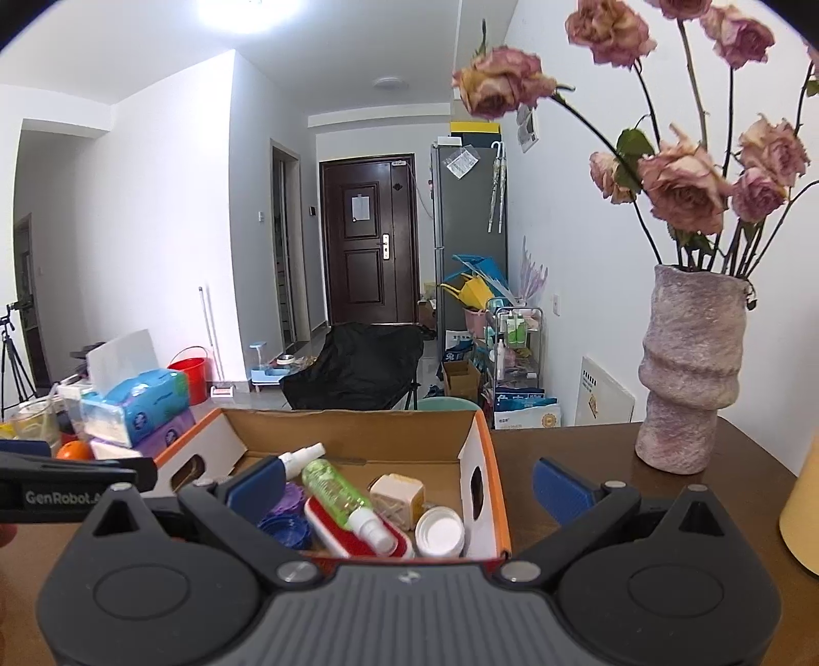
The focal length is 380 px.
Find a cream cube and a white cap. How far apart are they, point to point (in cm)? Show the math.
Cream cube: pixel (398, 496), depth ~ 31.9 cm
White cap: pixel (440, 533), depth ~ 28.7 cm
Difference across the image ~ 4.1 cm
Depth difference = 31.9 - 28.7 = 3.2 cm
Distance = sqrt(difference across the image**2 + depth difference**2) = sqrt(4.1**2 + 3.2**2) = 5.2 cm
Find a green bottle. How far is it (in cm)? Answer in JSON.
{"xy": [336, 484], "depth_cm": 30.1}
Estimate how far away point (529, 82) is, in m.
0.204
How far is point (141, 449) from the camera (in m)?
0.353
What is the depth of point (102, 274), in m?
2.407
